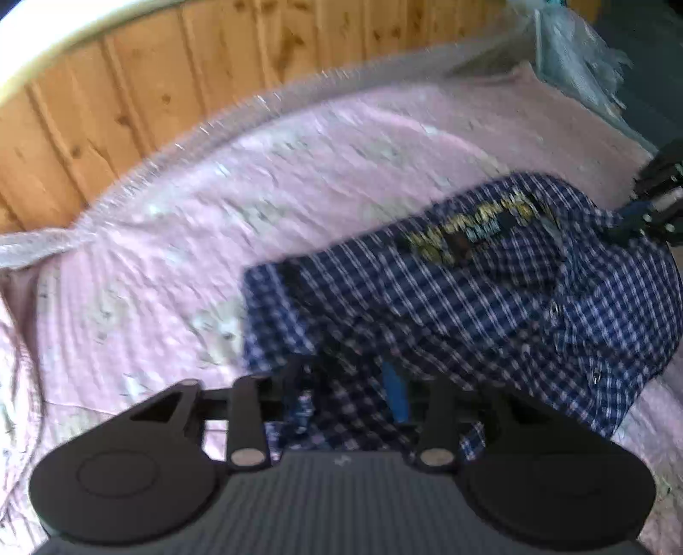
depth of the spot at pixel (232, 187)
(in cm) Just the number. 28.8
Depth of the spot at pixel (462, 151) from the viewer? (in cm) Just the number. 31.2
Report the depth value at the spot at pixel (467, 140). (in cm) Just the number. 32.7
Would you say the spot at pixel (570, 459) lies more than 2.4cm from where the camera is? yes
